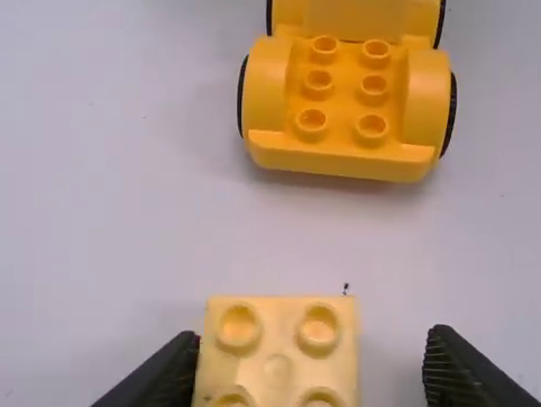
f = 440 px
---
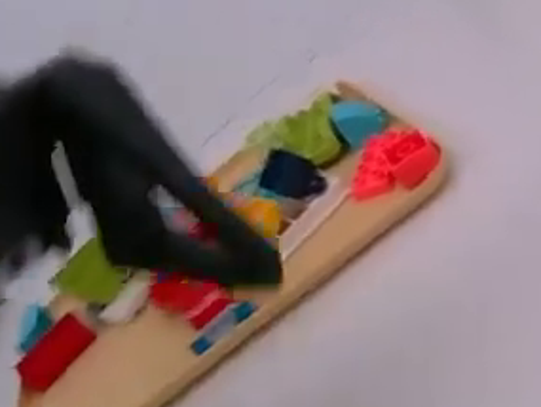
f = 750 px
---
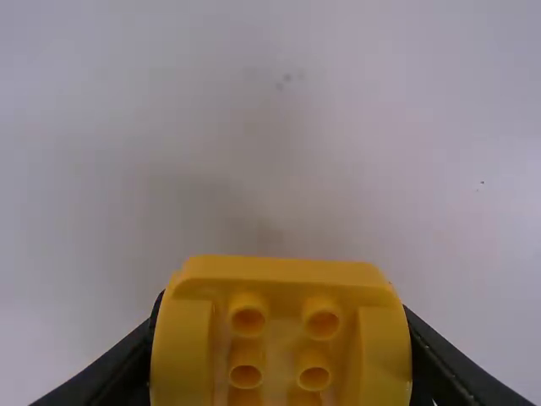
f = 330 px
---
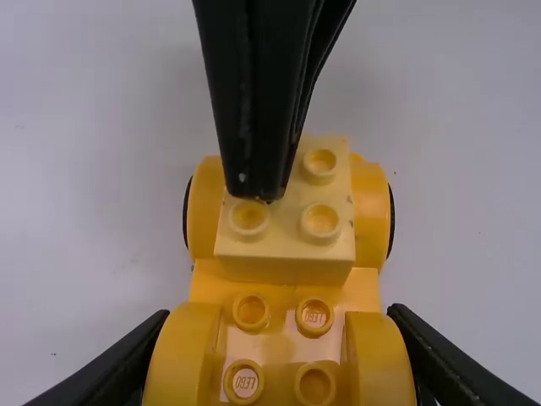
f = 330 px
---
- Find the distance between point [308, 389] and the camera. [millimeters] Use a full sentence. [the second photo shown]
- The depth of point [308, 389] is 422 millimeters.
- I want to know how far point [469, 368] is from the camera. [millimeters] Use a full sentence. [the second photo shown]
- The distance from the camera to point [469, 368] is 358 millimeters.
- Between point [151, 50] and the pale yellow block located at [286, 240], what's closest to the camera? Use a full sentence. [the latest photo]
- Measured from the camera, the closer of point [151, 50] and the pale yellow block located at [286, 240] is the pale yellow block located at [286, 240].
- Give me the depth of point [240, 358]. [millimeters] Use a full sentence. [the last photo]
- The camera is separated from point [240, 358] by 81 millimeters.
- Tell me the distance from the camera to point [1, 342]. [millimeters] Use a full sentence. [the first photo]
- The distance between the camera and point [1, 342] comes out to 116 millimeters.
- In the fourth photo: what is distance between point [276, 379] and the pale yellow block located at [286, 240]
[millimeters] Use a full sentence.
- The vector from point [276, 379] to the pale yellow block located at [286, 240] has a length of 33 millimeters.
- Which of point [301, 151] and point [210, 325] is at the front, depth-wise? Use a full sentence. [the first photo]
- Measured from the camera, the closer of point [301, 151] and point [210, 325] is point [210, 325].
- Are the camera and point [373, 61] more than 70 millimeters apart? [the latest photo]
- yes
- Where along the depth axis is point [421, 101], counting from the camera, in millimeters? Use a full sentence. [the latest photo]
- The depth of point [421, 101] is 155 millimeters.
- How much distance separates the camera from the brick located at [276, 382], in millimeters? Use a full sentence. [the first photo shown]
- From where the picture was taken, the brick located at [276, 382] is about 84 millimeters away.
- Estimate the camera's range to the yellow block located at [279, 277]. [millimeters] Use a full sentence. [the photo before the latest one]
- Relative to the camera, the yellow block located at [279, 277] sits at a depth of 74 millimeters.
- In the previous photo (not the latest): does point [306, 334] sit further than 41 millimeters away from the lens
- yes
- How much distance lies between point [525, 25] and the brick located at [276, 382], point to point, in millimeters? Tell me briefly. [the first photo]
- Straight-line distance, point [525, 25] to the brick located at [276, 382]: 175 millimeters.
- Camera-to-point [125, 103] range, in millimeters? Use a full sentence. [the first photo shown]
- The depth at point [125, 103] is 160 millimeters.
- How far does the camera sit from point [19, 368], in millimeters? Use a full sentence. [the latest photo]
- Seen from the camera, point [19, 368] lies at a depth of 98 millimeters.
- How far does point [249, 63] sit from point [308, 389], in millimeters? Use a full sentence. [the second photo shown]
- Point [308, 389] and point [249, 63] sit about 484 millimeters from each other.
